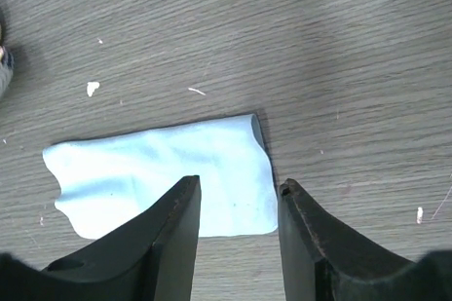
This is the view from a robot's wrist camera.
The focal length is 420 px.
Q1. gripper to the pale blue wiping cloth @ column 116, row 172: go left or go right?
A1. To bring the tool in line with the pale blue wiping cloth @ column 116, row 172, nudge it left.

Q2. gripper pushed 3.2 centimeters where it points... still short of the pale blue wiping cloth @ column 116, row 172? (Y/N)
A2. Y

